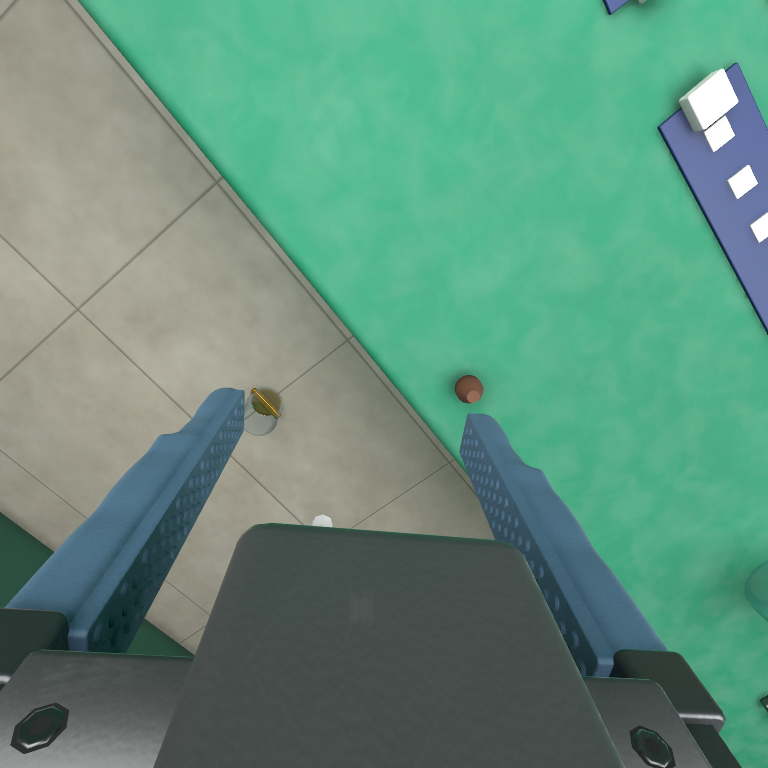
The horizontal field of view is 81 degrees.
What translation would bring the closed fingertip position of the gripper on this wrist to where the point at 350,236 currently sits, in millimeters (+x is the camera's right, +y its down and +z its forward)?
(-23, -160, 278)

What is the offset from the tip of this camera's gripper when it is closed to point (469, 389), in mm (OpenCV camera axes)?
(101, -8, 310)

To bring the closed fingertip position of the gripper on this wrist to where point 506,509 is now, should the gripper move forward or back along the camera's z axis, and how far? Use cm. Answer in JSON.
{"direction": "back", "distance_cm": 4.6}

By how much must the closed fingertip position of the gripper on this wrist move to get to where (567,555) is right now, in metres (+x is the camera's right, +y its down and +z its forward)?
(0.050, 0.023, -0.070)

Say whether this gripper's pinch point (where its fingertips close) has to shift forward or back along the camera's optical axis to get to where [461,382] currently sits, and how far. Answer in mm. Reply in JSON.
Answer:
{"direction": "forward", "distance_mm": 320}

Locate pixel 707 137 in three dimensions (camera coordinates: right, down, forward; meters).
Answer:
(0.302, -0.230, 0.422)

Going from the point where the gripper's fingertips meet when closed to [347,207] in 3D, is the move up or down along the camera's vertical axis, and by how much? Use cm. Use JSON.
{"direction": "up", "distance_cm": 18.5}

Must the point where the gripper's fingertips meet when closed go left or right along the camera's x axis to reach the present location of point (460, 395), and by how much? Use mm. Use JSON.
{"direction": "right", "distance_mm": 93}

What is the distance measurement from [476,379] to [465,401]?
27 mm

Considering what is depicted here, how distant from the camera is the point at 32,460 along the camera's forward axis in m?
1.331

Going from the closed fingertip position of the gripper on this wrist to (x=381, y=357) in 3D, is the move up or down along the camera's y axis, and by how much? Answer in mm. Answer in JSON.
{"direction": "up", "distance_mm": 43}

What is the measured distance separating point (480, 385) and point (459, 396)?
1.00 inches

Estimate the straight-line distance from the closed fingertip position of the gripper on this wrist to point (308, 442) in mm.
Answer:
1216

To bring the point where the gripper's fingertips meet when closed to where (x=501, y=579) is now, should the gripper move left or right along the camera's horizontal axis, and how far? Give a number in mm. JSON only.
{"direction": "right", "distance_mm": 22}

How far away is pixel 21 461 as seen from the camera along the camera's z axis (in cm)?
133.0

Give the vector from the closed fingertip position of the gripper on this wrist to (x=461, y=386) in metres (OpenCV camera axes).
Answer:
(0.094, -0.011, 0.318)

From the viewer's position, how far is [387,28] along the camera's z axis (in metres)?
0.387

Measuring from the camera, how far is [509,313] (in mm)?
482

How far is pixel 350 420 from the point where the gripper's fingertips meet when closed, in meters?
1.173

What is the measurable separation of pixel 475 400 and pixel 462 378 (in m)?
0.029
